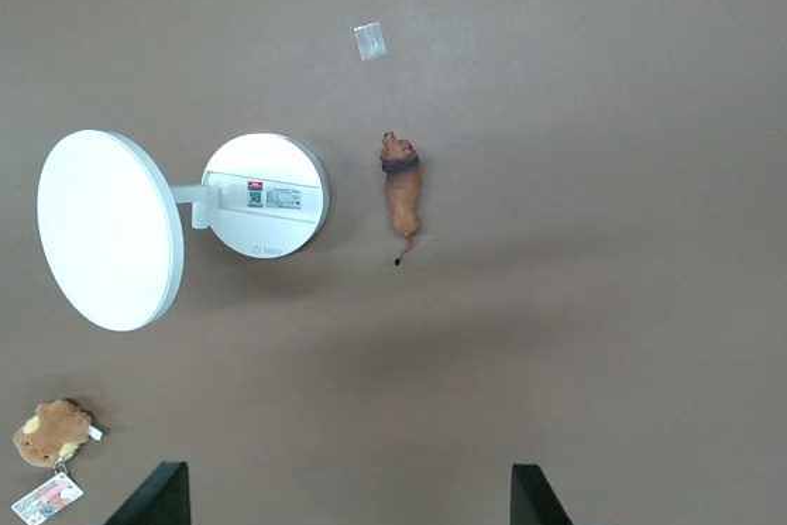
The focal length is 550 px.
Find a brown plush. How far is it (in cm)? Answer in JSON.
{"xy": [51, 436], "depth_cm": 58.7}
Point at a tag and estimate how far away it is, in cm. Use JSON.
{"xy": [58, 493], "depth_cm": 63.6}
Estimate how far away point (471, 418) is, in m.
0.584
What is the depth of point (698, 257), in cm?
53.1
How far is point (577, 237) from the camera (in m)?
0.534
